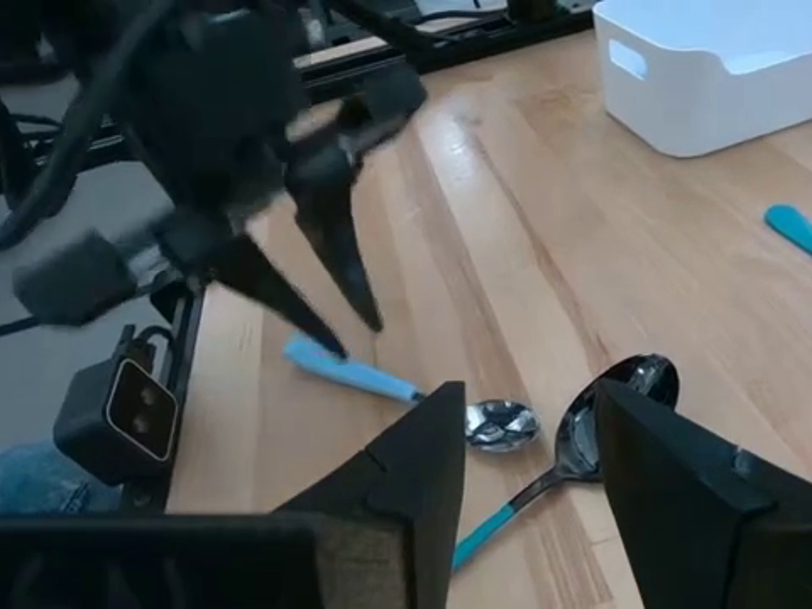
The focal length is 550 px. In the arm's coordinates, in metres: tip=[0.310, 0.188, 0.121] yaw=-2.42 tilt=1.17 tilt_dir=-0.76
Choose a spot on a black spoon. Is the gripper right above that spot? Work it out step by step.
Black spoon: at (645, 371)
Where the gripper would land: (584, 608)
Offset right in the picture ≈ 0.040 m
Offset up in the picture ≈ 0.085 m
Picture right, in the arm's axes = (cos(yaw), sin(yaw)) = (cos(-2.42), sin(-2.42)) = (-0.751, -0.661)
Picture up, in the arm's axes = (-sin(yaw), cos(yaw)) = (0.661, -0.751)
Move = offset right × picture right + offset up × picture up = 0.040 × (-0.751, -0.661) + 0.085 × (0.661, -0.751) = (0.026, -0.090) m
Goal = tip + move = (0.310, 0.188) + (0.026, -0.090) = (0.336, 0.098) m
Length of the move = √(0.026² + (-0.090)²) = 0.094 m
Lined up (within 0.02 m)? 0.094 ≥ 0.02, so no
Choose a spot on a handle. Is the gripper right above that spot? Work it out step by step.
Handle: at (787, 220)
Where the gripper would land: (584, 608)
Offset right in the picture ≈ 0.151 m
Offset up in the picture ≈ 0.206 m
Picture right, in the arm's axes = (cos(yaw), sin(yaw)) = (cos(-2.42), sin(-2.42)) = (-0.751, -0.661)
Picture up, in the arm's axes = (-sin(yaw), cos(yaw)) = (0.661, -0.751)
Move = offset right × picture right + offset up × picture up = 0.151 × (-0.751, -0.661) + 0.206 × (0.661, -0.751) = (0.023, -0.255) m
Goal = tip + move = (0.310, 0.188) + (0.023, -0.255) = (0.333, -0.067) m
Length of the move = √(0.023² + (-0.255)²) = 0.256 m
Lined up (within 0.02 m)? 0.256 ≥ 0.02, so no
